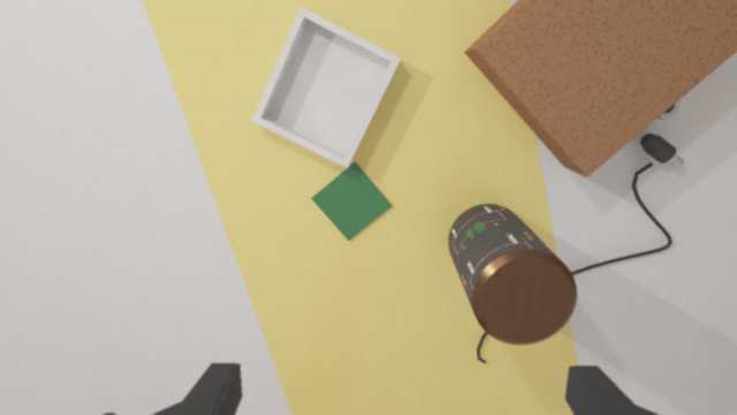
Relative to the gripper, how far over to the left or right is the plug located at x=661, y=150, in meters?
0.219 m right
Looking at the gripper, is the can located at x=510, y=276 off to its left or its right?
Right
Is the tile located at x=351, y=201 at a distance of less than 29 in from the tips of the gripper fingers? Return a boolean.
True
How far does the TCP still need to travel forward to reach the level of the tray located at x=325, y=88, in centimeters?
Around 29.3 cm
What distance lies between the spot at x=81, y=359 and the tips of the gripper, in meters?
Around 0.448 m
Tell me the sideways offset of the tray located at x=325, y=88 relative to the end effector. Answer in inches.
1.8 in left
